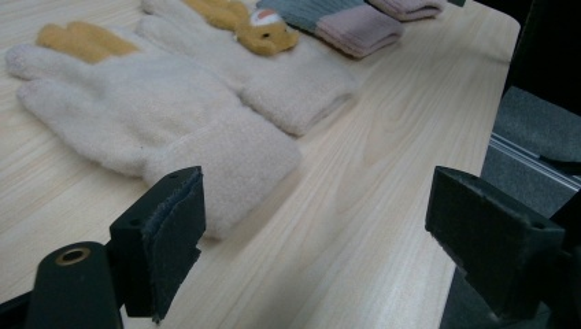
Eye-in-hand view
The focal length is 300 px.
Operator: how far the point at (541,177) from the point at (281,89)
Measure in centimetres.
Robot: 130.3 cm
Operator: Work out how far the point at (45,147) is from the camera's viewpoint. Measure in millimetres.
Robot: 163 mm
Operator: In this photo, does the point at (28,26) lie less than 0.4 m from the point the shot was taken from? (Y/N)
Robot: Y
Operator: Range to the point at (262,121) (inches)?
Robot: 7.0 in
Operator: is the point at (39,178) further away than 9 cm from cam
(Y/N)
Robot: Y
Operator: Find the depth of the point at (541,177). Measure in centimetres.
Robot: 109.7 cm
